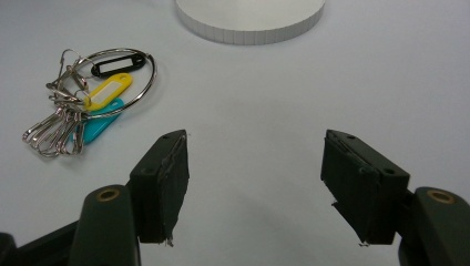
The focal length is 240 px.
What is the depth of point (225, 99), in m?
0.20
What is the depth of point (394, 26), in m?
0.25
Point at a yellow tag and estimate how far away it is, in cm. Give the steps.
Position in the image: (114, 85)
Opposite edges: (86, 109), (127, 74)
Apparent size = sqrt((127 - 86)^2 + (109 - 74)^2) = 54 px
True size: about 4.7 cm
Distance = focal length * true size / apparent size = 240 * 4.7 / 54 = 20.9 cm
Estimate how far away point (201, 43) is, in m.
0.24
